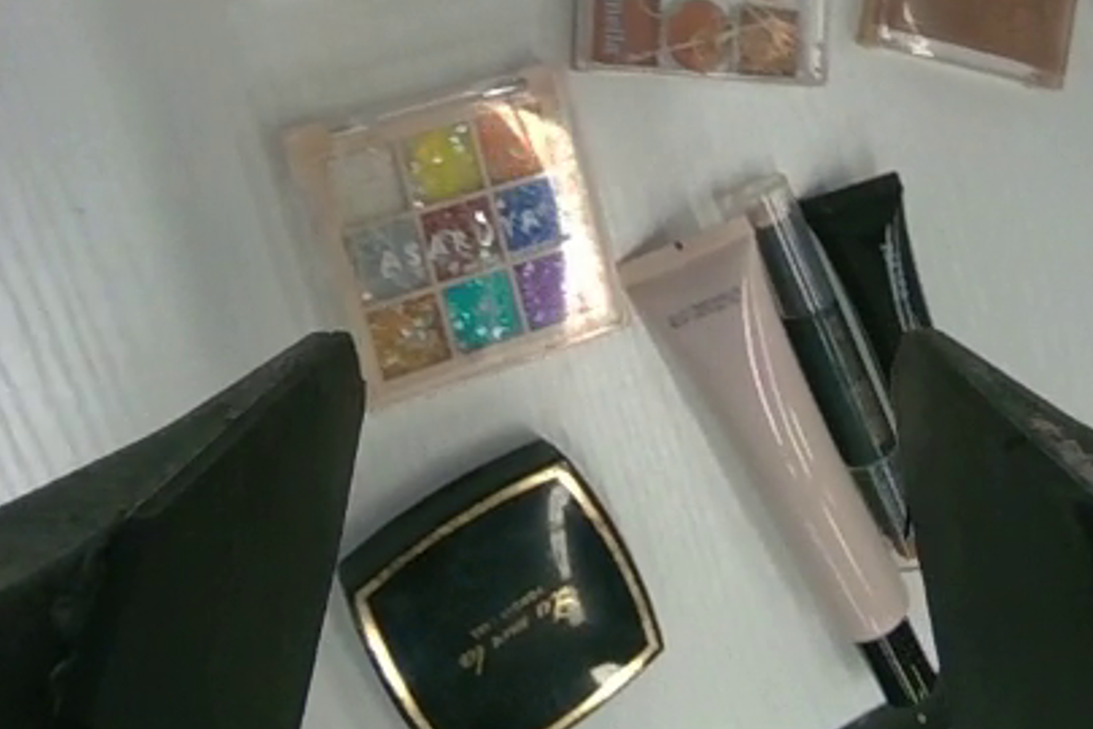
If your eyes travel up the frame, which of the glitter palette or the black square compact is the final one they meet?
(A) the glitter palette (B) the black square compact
(A)
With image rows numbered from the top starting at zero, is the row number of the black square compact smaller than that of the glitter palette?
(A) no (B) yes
(A)
